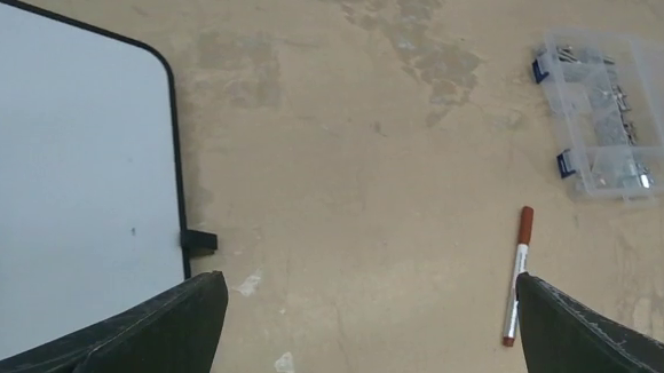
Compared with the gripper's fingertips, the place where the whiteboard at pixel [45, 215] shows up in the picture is higher.
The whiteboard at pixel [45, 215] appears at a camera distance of 29.7 cm.
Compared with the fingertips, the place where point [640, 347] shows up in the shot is lower.
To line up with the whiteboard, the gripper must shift left.
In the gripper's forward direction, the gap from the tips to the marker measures 13.6 cm.
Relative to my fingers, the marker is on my right.
